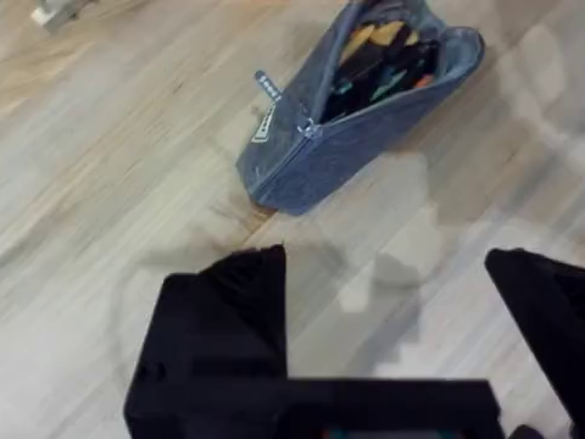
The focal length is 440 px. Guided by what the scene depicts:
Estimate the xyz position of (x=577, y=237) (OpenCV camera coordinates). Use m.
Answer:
(0.271, 0.017, 0.427)

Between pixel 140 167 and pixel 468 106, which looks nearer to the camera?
pixel 140 167

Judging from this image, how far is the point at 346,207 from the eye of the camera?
0.409 m

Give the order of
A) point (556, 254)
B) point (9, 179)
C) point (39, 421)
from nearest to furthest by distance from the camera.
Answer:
point (39, 421) → point (9, 179) → point (556, 254)

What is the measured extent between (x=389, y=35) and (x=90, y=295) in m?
0.346

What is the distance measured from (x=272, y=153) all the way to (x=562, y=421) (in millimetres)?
351

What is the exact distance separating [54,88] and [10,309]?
7.73 inches

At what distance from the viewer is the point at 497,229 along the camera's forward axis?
42.0 cm

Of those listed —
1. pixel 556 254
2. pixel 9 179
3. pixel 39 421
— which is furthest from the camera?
pixel 556 254

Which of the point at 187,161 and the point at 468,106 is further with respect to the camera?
the point at 468,106

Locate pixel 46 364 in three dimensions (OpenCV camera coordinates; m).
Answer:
(-0.204, 0.120, 0.364)

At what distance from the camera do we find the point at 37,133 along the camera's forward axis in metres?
0.390

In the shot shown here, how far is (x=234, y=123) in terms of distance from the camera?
409mm

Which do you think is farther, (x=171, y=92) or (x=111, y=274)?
(x=171, y=92)

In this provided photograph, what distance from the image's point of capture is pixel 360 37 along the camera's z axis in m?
0.411

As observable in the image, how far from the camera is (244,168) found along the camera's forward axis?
380mm

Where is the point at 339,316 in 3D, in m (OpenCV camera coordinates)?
(0.042, 0.086, 0.394)

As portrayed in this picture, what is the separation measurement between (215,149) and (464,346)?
288 millimetres

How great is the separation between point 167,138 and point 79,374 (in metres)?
0.215

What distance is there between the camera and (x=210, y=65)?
415 millimetres

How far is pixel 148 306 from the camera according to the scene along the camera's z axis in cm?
37.9

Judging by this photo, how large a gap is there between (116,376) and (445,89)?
35.2cm

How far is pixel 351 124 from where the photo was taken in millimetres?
324
